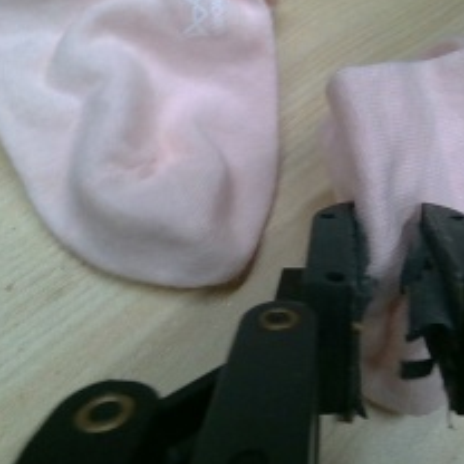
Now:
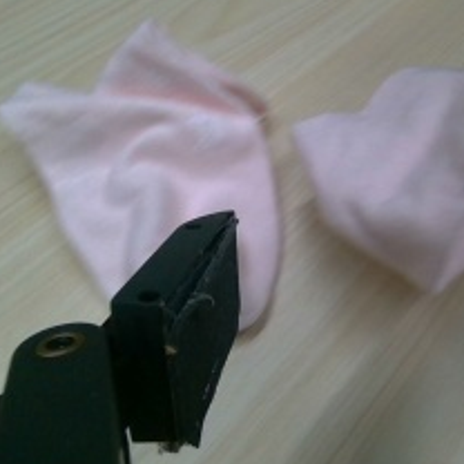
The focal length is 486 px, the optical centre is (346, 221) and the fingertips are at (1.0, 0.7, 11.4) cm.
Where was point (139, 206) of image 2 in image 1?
[98, 96]
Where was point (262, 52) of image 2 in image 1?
out of view
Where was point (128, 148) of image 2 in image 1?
[89, 12]
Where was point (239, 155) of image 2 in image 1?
[241, 54]
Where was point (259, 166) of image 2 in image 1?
[263, 74]
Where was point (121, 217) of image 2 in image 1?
[70, 107]
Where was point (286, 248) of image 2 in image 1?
[282, 186]
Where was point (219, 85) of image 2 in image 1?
out of view
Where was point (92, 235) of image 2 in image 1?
[25, 123]
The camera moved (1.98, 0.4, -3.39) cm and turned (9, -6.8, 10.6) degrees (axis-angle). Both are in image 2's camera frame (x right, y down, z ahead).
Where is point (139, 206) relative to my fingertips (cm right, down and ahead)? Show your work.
Same point in image 1: (98, 96)
Lens distortion: small
With the camera's turn undone = (98, 96) rotated by (-9, 6.8, -10.6) degrees = (160, 218)
Disparity in x = 160 - 139 = 21 px
Pixels from centre = 160 - 346 = -186 px
Depth = (focal length × move right - pixels from centre × move ahead) / disparity = (486 × 1.98 - (-186) × (-3.39)) / 21 = (962.28 - 630.54) / 21 = 331.74 / 21 = 15.8 cm
Right of the camera = (x - centre x) × depth / focal length = (139 - 346) × 15.8 / 486 = -6.7 cm
Down from the camera = (y - centre y) × depth / focal length = (206 - 221) × 15.8 / 486 = -0.5 cm
From the fingertips = (right, down, depth) - fingertips = (-6.7, -0.5, 15.8) - (1.0, 0.7, 11.4) = (-7.7, -1.2, 4.4) cm
Between the fingers? no
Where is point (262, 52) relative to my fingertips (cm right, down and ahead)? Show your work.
Same point in image 1: out of view, so can't triangulate
Depth ≈ 23.1 cm
Right of the camera = (x - centre x) × depth / focal length = (262 - 346) × 23.1 / 486 = -4.0 cm
Down from the camera = (y - centre y) × depth / focal length = (52 - 221) × 23.1 / 486 = -8.0 cm
From the fingertips = (right, down, depth) - fingertips = (-4.0, -8.0, 23.1) - (1.0, 0.7, 11.4) = (-5.0, -8.7, 11.7) cm
Between the fingers? no
